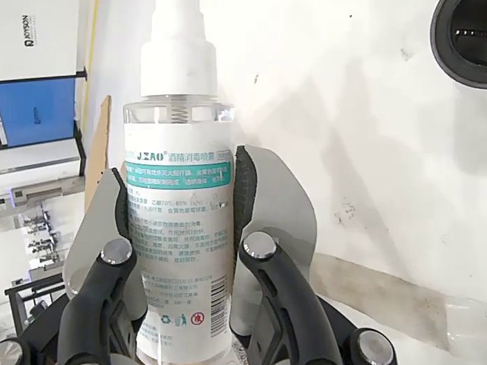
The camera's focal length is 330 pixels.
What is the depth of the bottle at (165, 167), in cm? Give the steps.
Real size ≈ 3.6 cm
Endpoints: (125, 168), (233, 167)
Apparent size = √((233 - 125)² + (168 - 167)²) = 108 px
Distance = focal length · real size / apparent size = 330 · 3.6 / 108 = 11.0 cm
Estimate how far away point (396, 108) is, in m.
0.233
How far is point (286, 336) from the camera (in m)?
0.072
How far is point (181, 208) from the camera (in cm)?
10.6
